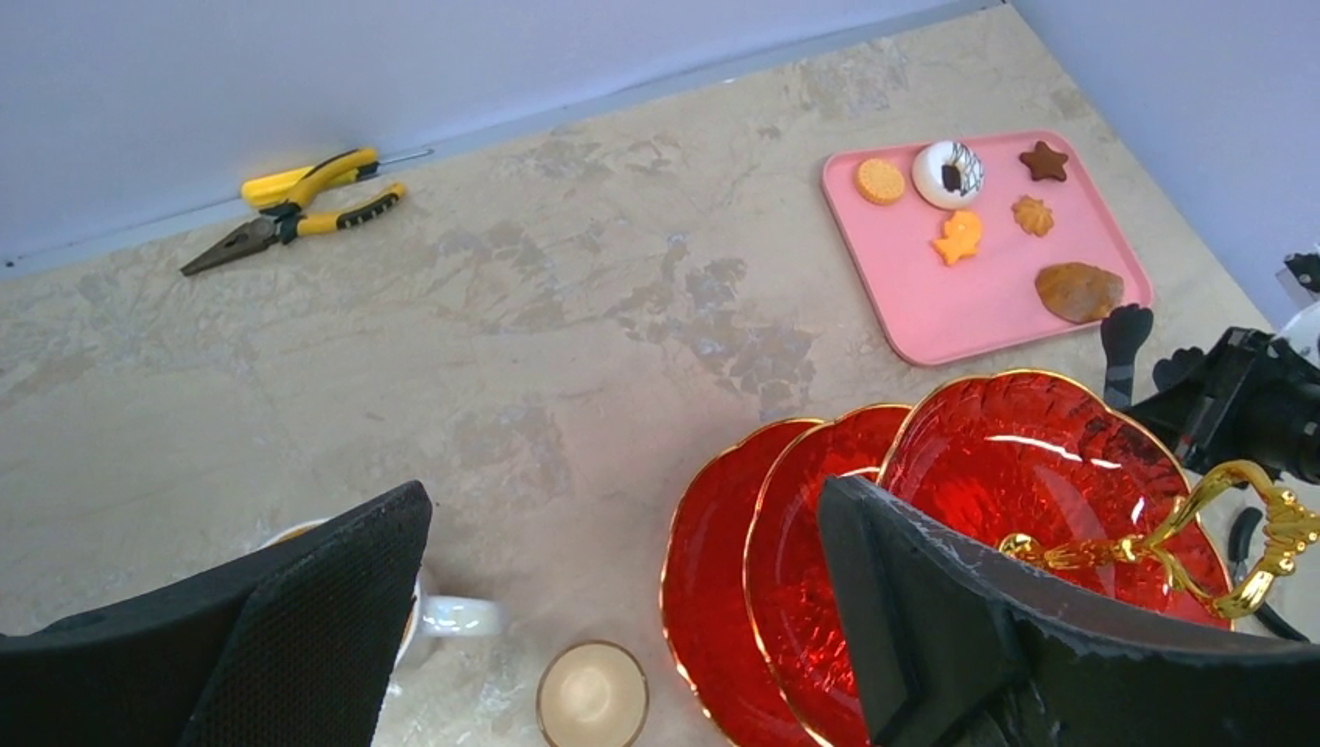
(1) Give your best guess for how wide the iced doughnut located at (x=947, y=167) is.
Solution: Approx. 6.6 cm.
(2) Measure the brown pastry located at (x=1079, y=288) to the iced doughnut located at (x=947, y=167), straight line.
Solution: Approx. 16.6 cm.
